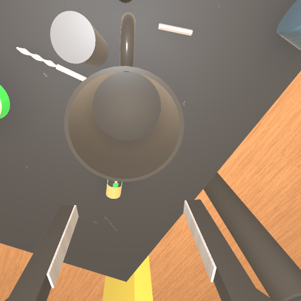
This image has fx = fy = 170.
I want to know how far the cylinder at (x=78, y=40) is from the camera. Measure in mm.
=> 113 millimeters.
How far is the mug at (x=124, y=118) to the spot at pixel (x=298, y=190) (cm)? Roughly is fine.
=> 147 centimeters.
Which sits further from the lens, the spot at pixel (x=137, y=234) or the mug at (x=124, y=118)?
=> The spot at pixel (x=137, y=234).
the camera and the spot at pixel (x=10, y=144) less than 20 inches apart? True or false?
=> True.
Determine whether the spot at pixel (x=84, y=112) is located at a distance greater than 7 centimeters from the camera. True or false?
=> True.
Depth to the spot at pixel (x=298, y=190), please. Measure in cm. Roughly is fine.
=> 126 centimeters.
